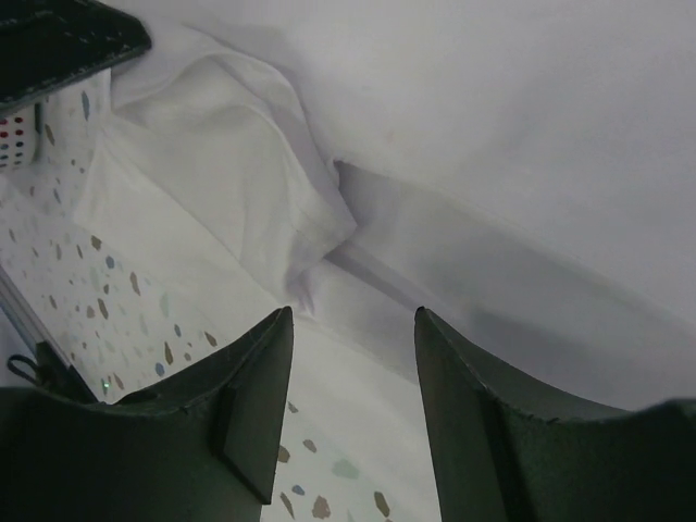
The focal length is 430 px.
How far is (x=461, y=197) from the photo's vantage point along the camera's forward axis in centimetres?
15.7

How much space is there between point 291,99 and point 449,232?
8.9 centimetres

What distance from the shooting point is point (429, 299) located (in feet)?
0.57

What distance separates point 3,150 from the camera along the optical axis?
0.36 metres

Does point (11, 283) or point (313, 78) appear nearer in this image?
point (313, 78)

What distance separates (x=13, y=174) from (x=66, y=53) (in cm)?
38.7

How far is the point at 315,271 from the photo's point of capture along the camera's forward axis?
206 mm

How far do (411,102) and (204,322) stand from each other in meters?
0.20

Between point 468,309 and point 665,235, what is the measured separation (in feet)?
0.22

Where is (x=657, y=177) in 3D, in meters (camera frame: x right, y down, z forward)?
(0.086, -0.026, 0.120)

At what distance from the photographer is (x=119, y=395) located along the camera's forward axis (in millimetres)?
412

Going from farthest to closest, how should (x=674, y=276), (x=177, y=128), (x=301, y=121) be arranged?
(x=177, y=128) > (x=301, y=121) > (x=674, y=276)

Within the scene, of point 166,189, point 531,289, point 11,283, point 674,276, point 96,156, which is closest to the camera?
point 674,276

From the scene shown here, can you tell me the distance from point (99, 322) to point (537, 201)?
0.41 metres

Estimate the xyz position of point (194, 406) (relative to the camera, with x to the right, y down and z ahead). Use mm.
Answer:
(-25, 22, 67)

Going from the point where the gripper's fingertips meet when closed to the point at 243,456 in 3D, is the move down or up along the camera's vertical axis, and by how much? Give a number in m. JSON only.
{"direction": "down", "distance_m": 0.020}

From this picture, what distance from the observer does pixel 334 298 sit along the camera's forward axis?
0.21 meters

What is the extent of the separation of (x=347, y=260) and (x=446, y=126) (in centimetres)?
7.4

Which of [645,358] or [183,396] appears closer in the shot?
[183,396]

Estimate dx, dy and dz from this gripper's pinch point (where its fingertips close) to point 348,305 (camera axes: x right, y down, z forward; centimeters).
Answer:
(-0.2, 0.0, 5.3)

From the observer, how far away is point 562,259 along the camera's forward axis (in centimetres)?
14.1

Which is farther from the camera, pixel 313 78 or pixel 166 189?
pixel 166 189

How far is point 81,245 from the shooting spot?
38.8cm

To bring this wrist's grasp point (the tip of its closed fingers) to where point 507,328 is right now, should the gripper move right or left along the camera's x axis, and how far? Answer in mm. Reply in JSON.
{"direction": "right", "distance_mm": 57}

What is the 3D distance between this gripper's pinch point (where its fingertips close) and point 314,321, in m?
0.07

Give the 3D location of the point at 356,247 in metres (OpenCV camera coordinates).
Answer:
(0.000, -0.009, 0.192)

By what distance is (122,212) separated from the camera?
0.32 meters
